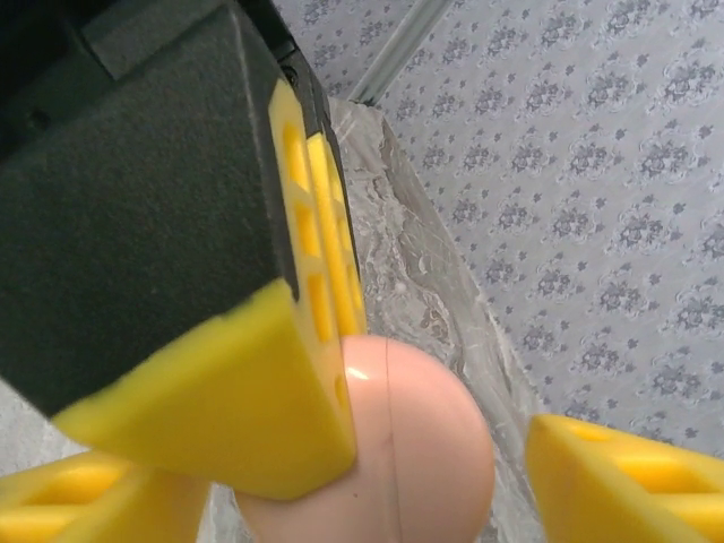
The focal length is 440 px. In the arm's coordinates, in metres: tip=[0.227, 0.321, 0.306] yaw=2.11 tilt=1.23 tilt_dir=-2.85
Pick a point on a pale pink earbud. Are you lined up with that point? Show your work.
Pale pink earbud: at (419, 485)
Spot straight below the gripper: (368, 439)
Gap right in the image ≈ 0.000 m
Gap up in the image ≈ -0.013 m
Image right, in the arm's axes = (cos(yaw), sin(yaw)) = (cos(2.11), sin(2.11)) = (-0.513, 0.858)
Image up, in the arm's axes = (-sin(yaw), cos(yaw)) = (-0.858, -0.513)
Move = gap right · image right + gap up · image up = 0.000 · (-0.513, 0.858) + (-0.013) · (-0.858, -0.513) = (0.011, 0.007) m
Target = tip + move = (0.227, 0.321) + (0.011, 0.007) = (0.238, 0.328) m
Distance to move = √(0.011² + 0.007²) = 0.013 m
Lined up (within 0.02 m)? 0.013 < 0.02, so yes
